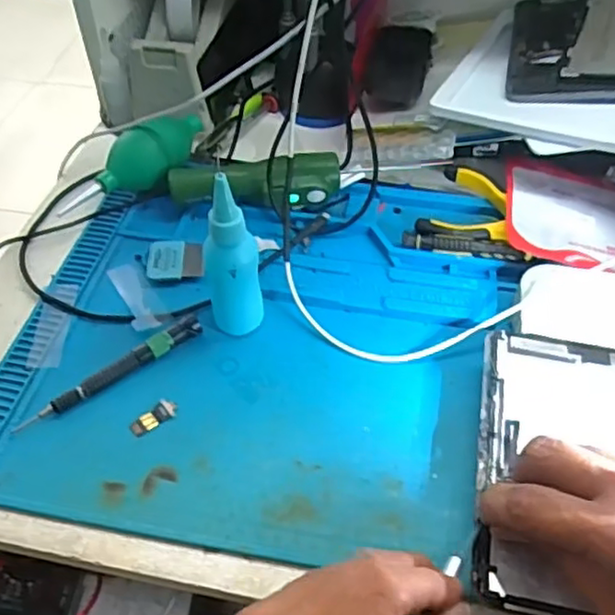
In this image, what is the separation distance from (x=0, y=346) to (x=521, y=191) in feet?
1.344

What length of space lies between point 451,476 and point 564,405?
0.079 m

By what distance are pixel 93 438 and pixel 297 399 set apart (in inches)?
5.08

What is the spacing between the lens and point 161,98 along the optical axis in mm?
578

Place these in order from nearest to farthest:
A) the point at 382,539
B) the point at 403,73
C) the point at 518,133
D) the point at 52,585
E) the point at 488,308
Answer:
1. the point at 382,539
2. the point at 52,585
3. the point at 488,308
4. the point at 518,133
5. the point at 403,73

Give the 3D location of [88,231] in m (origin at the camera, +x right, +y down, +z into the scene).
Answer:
(-0.176, -0.061, 0.525)

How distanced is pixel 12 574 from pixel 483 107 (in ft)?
1.587

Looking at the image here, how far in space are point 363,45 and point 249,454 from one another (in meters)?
0.367

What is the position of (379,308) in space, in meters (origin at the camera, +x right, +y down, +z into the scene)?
(0.052, 0.001, 0.470)

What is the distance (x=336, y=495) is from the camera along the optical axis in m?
0.379

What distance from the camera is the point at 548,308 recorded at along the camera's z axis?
0.444 meters

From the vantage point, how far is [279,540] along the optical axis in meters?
0.362

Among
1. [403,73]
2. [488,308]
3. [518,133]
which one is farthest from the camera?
[403,73]

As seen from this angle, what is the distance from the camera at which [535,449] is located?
0.304 meters

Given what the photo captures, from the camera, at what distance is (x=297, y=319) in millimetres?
465

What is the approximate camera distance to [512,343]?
0.416 m

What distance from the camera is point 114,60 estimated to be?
0.591 m

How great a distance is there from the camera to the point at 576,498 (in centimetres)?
28.3

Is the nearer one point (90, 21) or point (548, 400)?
point (548, 400)

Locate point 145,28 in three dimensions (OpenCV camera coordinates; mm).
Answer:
(-153, -263, 615)

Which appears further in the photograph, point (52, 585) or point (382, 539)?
point (52, 585)

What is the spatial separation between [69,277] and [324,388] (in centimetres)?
21.5

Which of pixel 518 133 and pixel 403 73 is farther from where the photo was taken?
pixel 403 73
